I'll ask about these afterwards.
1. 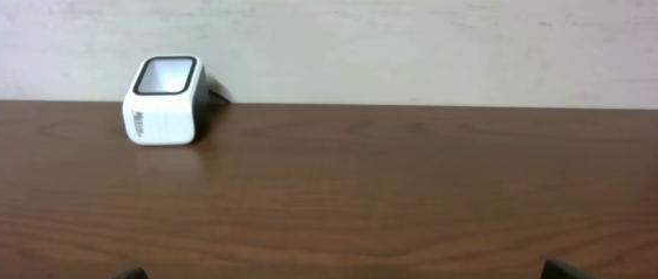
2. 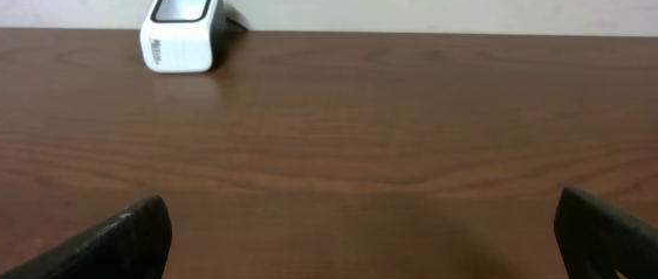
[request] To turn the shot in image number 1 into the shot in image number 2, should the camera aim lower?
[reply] yes
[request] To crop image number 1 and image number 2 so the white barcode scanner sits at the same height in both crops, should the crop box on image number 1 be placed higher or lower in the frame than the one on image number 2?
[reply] lower
